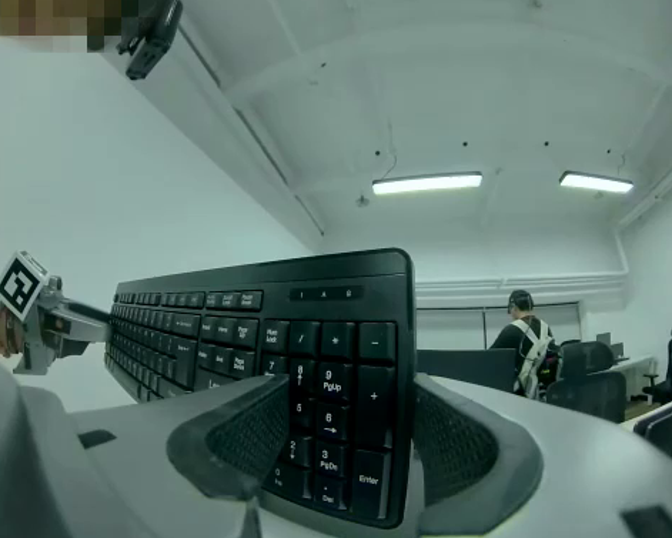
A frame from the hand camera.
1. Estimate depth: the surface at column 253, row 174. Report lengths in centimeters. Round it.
about 248 centimeters
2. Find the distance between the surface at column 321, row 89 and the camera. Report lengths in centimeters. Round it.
about 186 centimeters
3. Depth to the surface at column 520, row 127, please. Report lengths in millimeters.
about 1745 millimeters
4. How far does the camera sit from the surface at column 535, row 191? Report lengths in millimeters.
about 2370 millimeters
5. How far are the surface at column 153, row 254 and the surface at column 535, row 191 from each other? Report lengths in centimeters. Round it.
about 439 centimeters
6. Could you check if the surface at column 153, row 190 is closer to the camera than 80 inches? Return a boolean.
true
